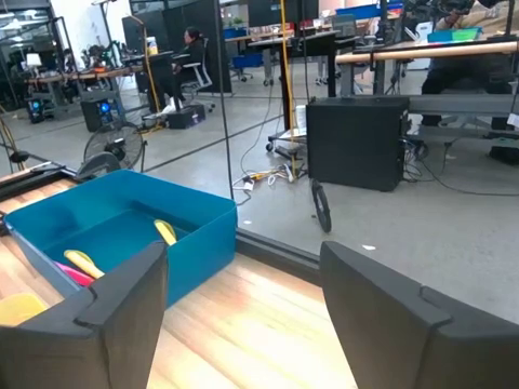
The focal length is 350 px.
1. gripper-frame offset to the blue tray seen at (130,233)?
13.0 centimeters to the left; 17.0 centimeters down; 35.6 centimeters forward.
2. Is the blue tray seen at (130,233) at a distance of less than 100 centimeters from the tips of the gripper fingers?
Yes.
